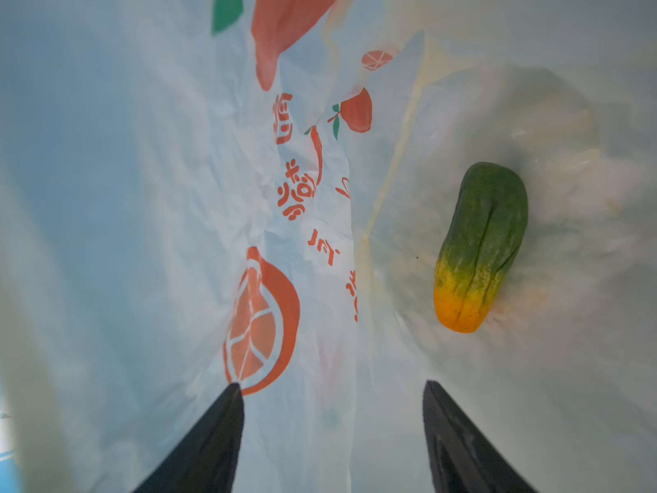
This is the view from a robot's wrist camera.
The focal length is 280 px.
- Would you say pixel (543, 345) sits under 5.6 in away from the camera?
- no
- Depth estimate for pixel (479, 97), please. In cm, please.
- approximately 22 cm
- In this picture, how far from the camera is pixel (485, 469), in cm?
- approximately 6 cm
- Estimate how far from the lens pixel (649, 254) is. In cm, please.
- approximately 15 cm
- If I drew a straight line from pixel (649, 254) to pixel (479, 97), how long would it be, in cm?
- approximately 15 cm
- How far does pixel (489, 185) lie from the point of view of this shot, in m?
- approximately 0.19 m
